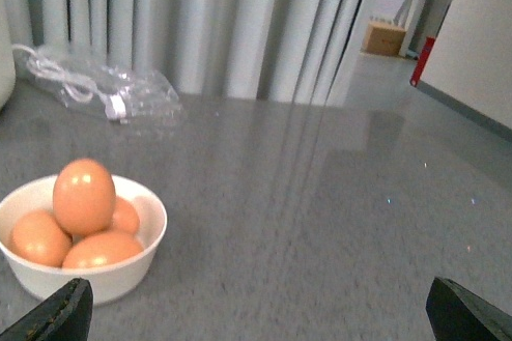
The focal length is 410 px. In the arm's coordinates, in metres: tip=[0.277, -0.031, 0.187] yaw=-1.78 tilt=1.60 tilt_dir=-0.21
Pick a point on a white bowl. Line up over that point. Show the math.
White bowl: at (131, 266)
Spot straight below the gripper: below the image
Offset right in the image: about -0.052 m
Offset up in the image: about 0.135 m
Image right, in the arm's axes = (cos(yaw), sin(yaw)) = (cos(-1.78), sin(-1.78)) = (-0.208, -0.978)
Image up, in the arm's axes = (-sin(yaw), cos(yaw)) = (0.978, -0.208)
Move = offset right * image right + offset up * image up = -0.052 * (-0.208, -0.978) + 0.135 * (0.978, -0.208) = (0.143, 0.023) m
New position = tip + move = (0.277, -0.031) + (0.143, 0.023) = (0.420, -0.008) m
Distance to move = sqrt(0.143^2 + 0.023^2) = 0.145 m
Lined up to begin with (within 0.02 m)? 0.145 >= 0.02, so no
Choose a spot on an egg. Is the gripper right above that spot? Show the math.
Egg: at (83, 196)
Spot straight below the gripper: below the image
Offset right in the image: about -0.091 m
Offset up in the image: about 0.164 m
Image right, in the arm's axes = (cos(yaw), sin(yaw)) = (cos(-1.78), sin(-1.78)) = (-0.208, -0.978)
Image up, in the arm's axes = (-sin(yaw), cos(yaw)) = (0.978, -0.208)
Move = offset right * image right + offset up * image up = -0.091 * (-0.208, -0.978) + 0.164 * (0.978, -0.208) = (0.179, 0.055) m
New position = tip + move = (0.277, -0.031) + (0.179, 0.055) = (0.456, 0.024) m
Distance to move = sqrt(0.179^2 + 0.055^2) = 0.187 m
Lined up (within 0.02 m)? 0.187 >= 0.02, so no
